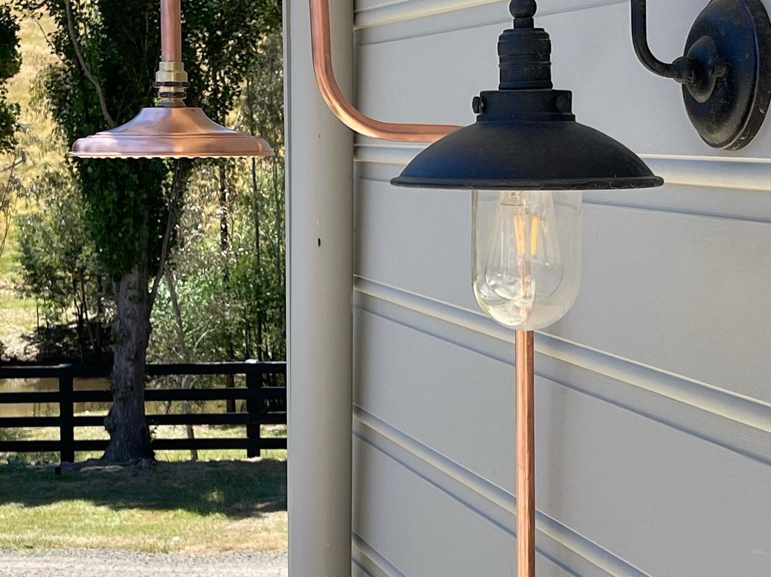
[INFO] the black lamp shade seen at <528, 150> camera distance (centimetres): 144.0
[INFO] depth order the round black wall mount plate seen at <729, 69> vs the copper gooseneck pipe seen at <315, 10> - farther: copper gooseneck pipe
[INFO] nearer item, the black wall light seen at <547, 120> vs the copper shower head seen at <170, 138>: black wall light
